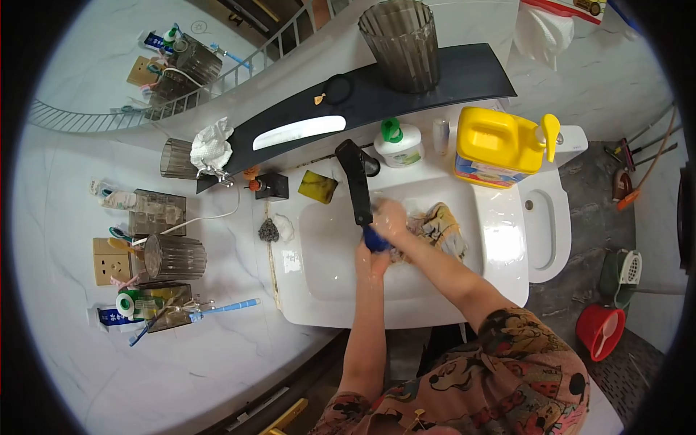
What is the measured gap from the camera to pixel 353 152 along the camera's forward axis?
1.314 ft

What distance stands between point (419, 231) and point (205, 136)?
21.16 inches

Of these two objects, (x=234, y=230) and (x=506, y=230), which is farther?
(x=234, y=230)

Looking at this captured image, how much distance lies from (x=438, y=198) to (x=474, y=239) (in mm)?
155

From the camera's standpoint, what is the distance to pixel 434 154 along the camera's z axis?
491 millimetres

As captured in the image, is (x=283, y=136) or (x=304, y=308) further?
(x=304, y=308)

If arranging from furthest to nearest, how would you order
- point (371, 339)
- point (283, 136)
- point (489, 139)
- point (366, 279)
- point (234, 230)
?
point (234, 230), point (366, 279), point (371, 339), point (283, 136), point (489, 139)

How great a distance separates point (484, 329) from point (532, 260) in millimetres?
1102

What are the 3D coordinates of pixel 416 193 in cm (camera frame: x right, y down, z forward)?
(16.8, -6.5, 58.4)

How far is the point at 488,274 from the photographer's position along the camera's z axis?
1.427 feet

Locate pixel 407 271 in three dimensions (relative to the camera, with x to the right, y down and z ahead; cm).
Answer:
(14.9, 14.9, 59.4)

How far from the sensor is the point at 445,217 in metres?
0.542

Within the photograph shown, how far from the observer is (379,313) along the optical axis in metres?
0.442

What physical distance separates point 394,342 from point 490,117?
131.0 centimetres

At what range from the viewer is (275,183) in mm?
598

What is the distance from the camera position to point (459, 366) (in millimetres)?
229

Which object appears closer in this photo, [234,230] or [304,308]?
[234,230]

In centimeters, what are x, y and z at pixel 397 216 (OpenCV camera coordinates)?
(10.0, -0.4, 51.1)

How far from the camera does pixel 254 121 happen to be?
0.341 metres

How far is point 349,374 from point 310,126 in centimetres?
43.9

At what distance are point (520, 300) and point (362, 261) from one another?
0.395 meters

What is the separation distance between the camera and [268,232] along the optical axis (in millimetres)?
627

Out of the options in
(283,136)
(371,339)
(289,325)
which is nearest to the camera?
(283,136)
